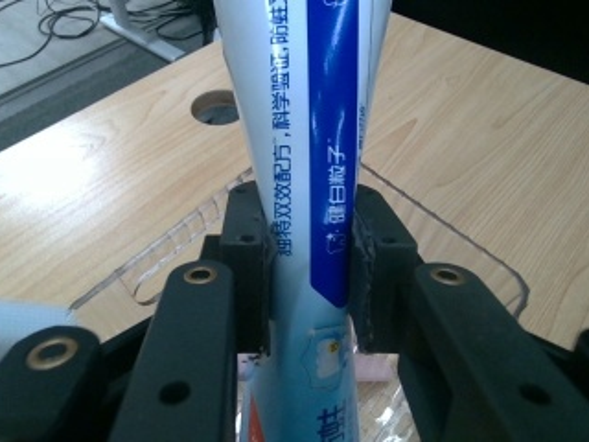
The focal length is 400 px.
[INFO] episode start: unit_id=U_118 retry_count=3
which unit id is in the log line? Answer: The unit id is U_118.
Which object has the greater depth, the spot at pixel column 424, row 124 or the spot at pixel column 328, row 387? Answer: The spot at pixel column 424, row 124
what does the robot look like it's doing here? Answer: It seems to be picking up or placing a blue and white tube with the gripper.
Give an estimate of the distance between the tube near column 319, row 185 and the spot at pixel column 424, row 124. A rough figure will do. Answer: 276 mm
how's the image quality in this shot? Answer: A bit soft and grainy, but readable.
Seen from the camera, which is farther off, the spot at pixel column 164, row 170 or the tube near column 319, row 185? Answer: The spot at pixel column 164, row 170
Say the depth of the spot at pixel column 394, row 308. A rough figure will do. Answer: 84 mm
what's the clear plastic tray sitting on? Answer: The clear tray is sitting on a light wood-grain tabletop.
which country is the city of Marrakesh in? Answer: Marrakesh is in Morocco.
